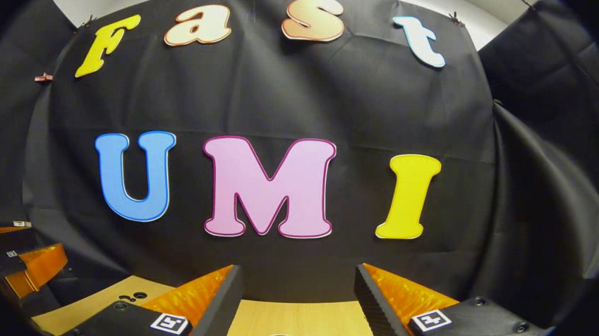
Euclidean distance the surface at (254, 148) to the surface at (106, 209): 21.9 inches
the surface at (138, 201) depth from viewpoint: 21.8 inches
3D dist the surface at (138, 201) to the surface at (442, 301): 29.0 inches
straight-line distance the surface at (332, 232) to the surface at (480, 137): 27.6 inches
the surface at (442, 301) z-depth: 2.9 inches
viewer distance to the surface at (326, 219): 24.4 inches
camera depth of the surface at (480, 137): 26.2 inches
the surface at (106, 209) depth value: 20.8 inches
